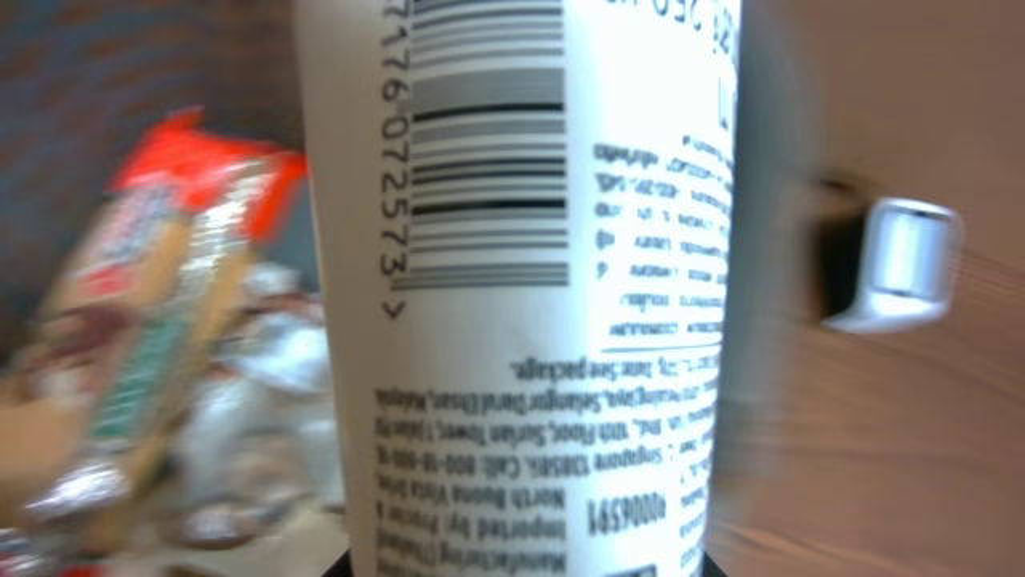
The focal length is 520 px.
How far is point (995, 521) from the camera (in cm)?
57.7
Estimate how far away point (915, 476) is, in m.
0.549
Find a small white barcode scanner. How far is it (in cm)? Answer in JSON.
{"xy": [891, 250], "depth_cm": 48.6}
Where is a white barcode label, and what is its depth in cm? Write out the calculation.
Pixel: (482, 109)
Edge pixels: (409, 145), (564, 145)
Apparent size = 564 - 409 = 155 px
Physical size ≈ 1.8 cm
Depth = focal length * physical size / apparent size = 520 * 1.8 / 155 = 6.0 cm
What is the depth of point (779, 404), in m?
0.506
